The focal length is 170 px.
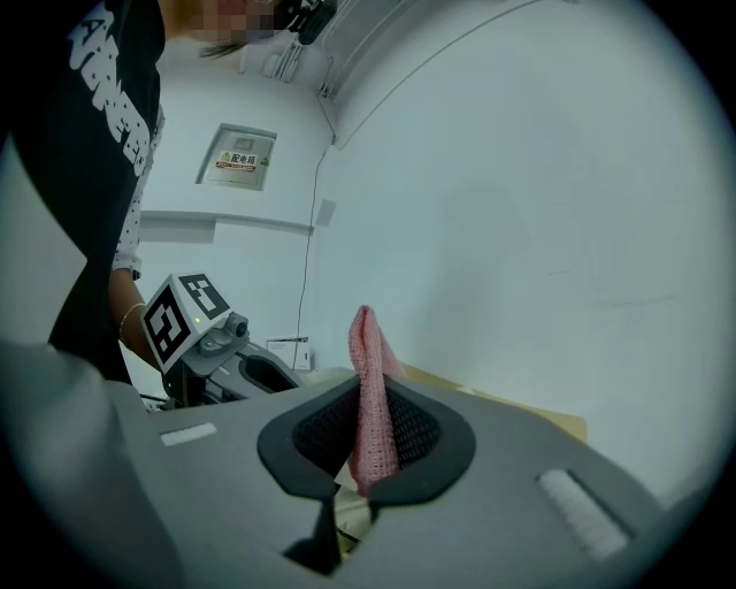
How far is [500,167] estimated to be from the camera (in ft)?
1.08

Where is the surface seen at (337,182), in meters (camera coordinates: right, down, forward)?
(-0.226, -0.763, 1.109)

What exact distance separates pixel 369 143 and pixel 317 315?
1.13 m

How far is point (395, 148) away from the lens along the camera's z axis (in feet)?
2.15

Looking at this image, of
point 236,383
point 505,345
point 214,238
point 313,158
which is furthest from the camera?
point 313,158

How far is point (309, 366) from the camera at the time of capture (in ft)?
3.59

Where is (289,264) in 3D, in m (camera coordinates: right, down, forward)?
(-0.547, -0.175, 1.116)

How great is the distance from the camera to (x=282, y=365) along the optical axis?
0.650ft

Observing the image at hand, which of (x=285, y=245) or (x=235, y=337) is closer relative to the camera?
(x=235, y=337)

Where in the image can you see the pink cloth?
(368, 351)

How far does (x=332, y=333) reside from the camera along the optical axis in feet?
3.36

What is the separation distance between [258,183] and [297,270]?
68.6cm

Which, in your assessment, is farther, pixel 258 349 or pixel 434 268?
pixel 434 268

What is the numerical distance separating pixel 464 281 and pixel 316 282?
1000 millimetres

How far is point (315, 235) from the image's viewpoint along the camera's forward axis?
121.0 centimetres

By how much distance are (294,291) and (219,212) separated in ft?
2.35

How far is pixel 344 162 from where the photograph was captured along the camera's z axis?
1057 millimetres

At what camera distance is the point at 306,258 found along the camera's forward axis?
3.882ft
